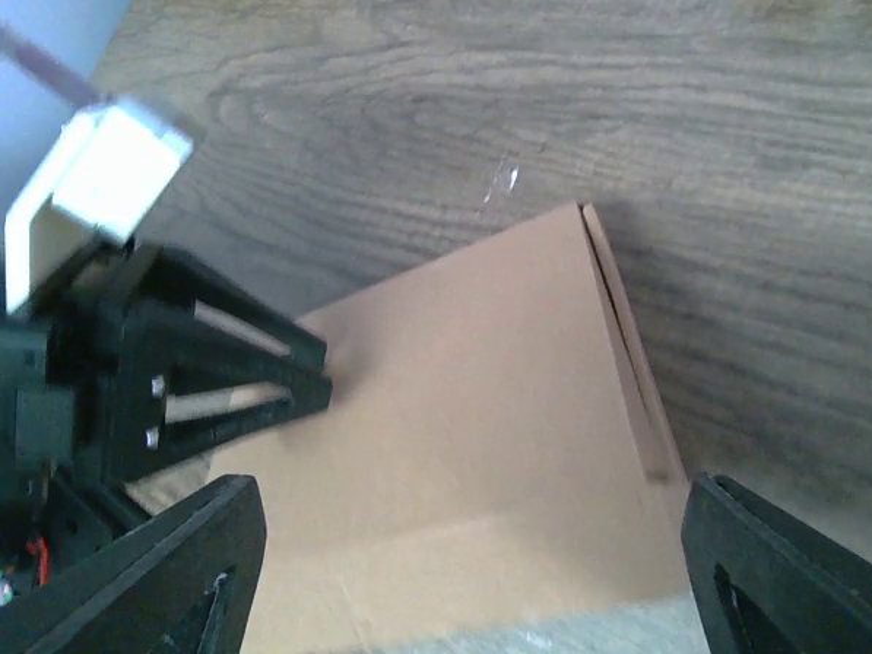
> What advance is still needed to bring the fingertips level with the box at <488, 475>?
8.0 cm
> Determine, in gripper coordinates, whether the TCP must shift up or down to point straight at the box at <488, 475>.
down
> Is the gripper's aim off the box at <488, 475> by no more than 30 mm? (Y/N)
N
